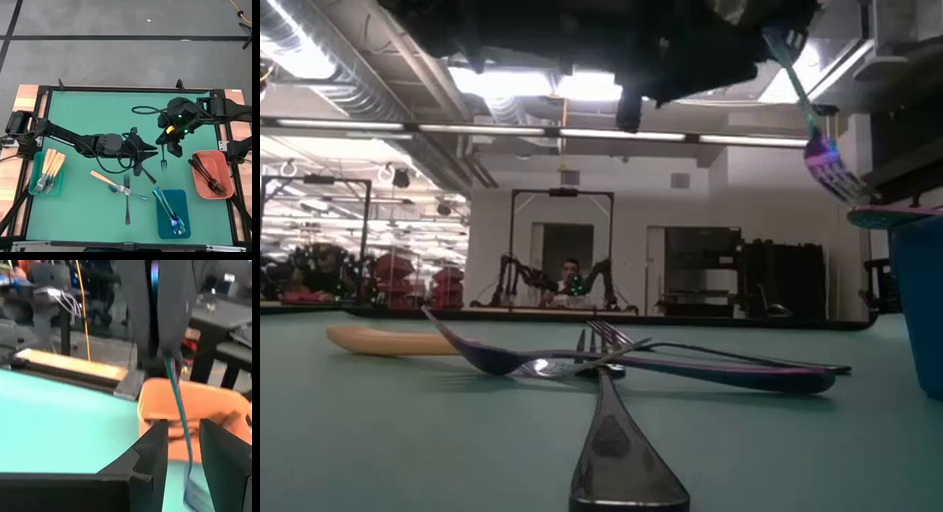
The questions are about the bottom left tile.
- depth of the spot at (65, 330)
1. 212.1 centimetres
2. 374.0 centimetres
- 1. 212.1 centimetres
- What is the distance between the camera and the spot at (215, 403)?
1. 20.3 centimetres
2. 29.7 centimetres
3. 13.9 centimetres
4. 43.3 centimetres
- 4. 43.3 centimetres
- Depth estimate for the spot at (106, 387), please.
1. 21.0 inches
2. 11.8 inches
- 1. 21.0 inches
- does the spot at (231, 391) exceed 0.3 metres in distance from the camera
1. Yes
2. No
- 1. Yes
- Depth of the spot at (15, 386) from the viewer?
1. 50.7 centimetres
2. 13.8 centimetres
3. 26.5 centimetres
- 1. 50.7 centimetres
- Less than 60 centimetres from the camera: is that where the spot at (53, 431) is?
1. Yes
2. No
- 1. Yes
